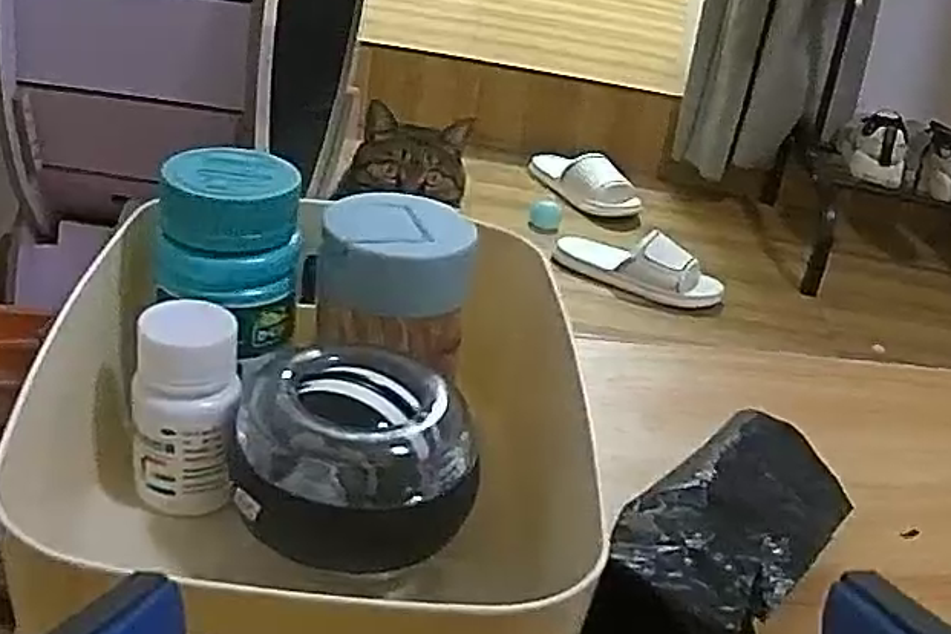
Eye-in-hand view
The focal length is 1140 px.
Would a line sliding down from the top of the photo reach the small white bottle near (x=189, y=403) before the teal-capped bottle near (x=225, y=241)?
Options: yes | no

no

For the teal-capped bottle near (x=225, y=241) to come early in a sideways sweep across the picture, which side should the sweep start on, right or left?
Options: right | left

left

If the small white bottle near (x=189, y=403) and the blue-lidded jar were packed into a tray keeping their left-to-right order from the photo, which end would the blue-lidded jar go in, left or right?
Options: right | left

right

Which would a vertical shutter slit moving right-to-left across the frame expose first, the teal-capped bottle near (x=225, y=241) or the blue-lidded jar?
Options: the blue-lidded jar | the teal-capped bottle

the blue-lidded jar

If a hook dragged the small white bottle near (x=189, y=403) horizontally until it reached the nearer side edge of the picture, would it move left or right?
Options: right | left

left

